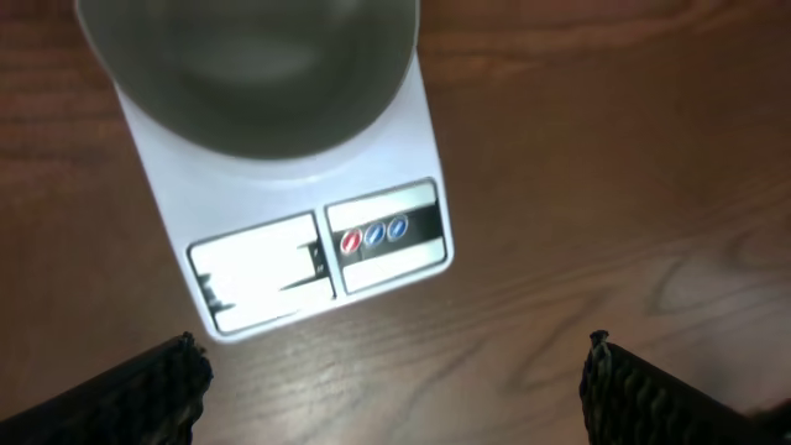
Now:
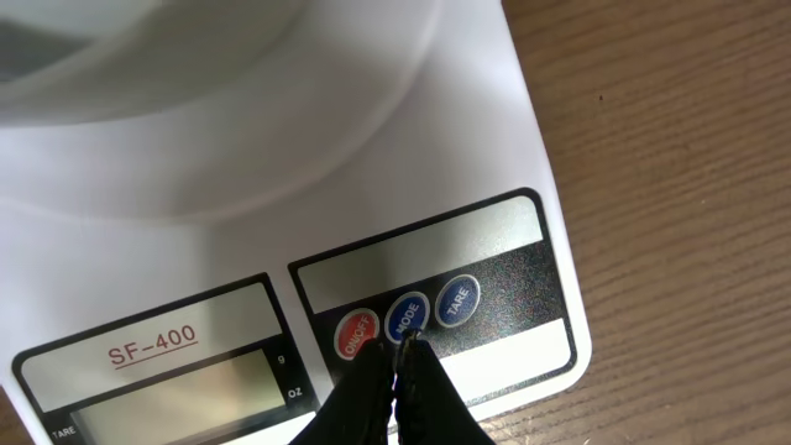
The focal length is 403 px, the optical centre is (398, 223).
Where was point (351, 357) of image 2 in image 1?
[347, 252]
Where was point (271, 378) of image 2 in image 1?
[310, 261]
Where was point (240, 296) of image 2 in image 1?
[300, 220]
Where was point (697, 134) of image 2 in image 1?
[508, 157]
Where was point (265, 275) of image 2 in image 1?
[313, 210]
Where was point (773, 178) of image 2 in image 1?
[538, 180]
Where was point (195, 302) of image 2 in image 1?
[279, 222]
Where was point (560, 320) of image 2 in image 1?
[440, 238]
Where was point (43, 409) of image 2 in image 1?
[198, 274]
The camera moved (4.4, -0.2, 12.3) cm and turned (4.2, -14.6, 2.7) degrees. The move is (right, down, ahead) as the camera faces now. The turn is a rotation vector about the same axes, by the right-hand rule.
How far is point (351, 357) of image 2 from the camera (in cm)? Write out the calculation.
Match in image 1: (347, 252)
Lens distortion: small
Without the rotation = (347, 252) rotated by (-4.2, 14.6, -2.7) degrees = (452, 282)
Parallax in x = 452 - 351 = 101 px
Pixels from centre = 452 - 398 = 54 px
Depth = (focal length · move right - pixels from centre · move ahead) / parallax = (403 · 4.4 - 54 · 12.3) / 101 = (1773.2 - 664.2) / 101 = 1109 / 101 = 11.0 cm
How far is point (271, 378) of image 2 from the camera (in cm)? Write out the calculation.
Match in image 1: (310, 261)
Lens distortion: small
Without the rotation = (310, 261) rotated by (-4.2, 14.6, -2.7) degrees = (416, 292)
Parallax in x = 416 - 271 = 145 px
Pixels from centre = 416 - 398 = 18 px
Depth = (focal length · move right - pixels from centre · move ahead) / parallax = (403 · 4.4 - 18 · 12.3) / 145 = (1773.2 - 221.4) / 145 = 1551.8 / 145 = 10.7 cm
